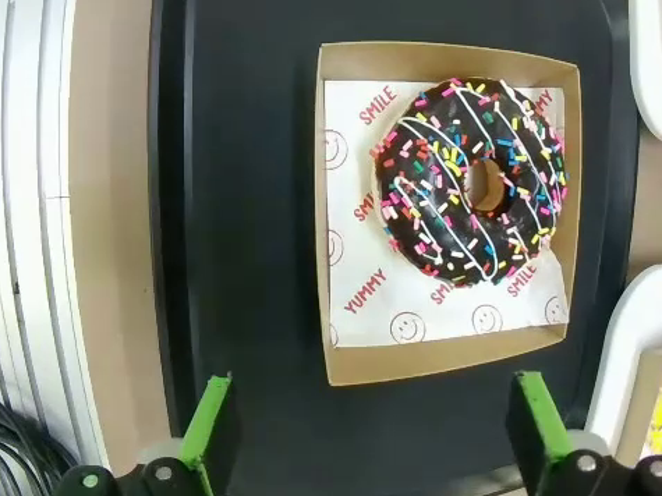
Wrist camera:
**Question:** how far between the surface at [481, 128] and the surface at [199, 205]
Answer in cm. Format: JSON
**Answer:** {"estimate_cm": 12.3}

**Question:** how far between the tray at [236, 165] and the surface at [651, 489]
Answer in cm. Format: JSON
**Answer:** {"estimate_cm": 18.9}

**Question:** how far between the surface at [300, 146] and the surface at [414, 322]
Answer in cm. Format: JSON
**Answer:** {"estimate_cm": 9.6}

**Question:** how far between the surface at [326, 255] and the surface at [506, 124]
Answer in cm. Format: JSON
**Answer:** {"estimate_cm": 9.5}

